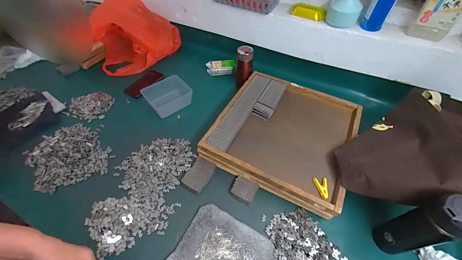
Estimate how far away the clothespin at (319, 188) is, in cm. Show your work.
Endpoints: (323, 177), (325, 199)
Real span ≈ 5.6 cm
Apparent span = sqrt((325 - 323)^2 + (199 - 177)^2) = 22 px
Focal length ≈ 210 px
Depth = focal length * real span / apparent span = 210 * 5.6 / 22 = 53.5 cm
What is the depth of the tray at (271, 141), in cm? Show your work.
Endpoints: (200, 140), (342, 207)
Real span ≈ 50.5 cm
Apparent span = sqrt((342 - 200)^2 + (207 - 140)^2) = 157 px
Depth = focal length * real span / apparent span = 210 * 50.5 / 157 = 67.5 cm
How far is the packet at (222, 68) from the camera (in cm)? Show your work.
Endpoints: (206, 69), (235, 67)
Real span ≈ 12.7 cm
Apparent span = sqrt((235 - 206)^2 + (69 - 67)^2) = 29 px
Depth = focal length * real span / apparent span = 210 * 12.7 / 29 = 92.0 cm
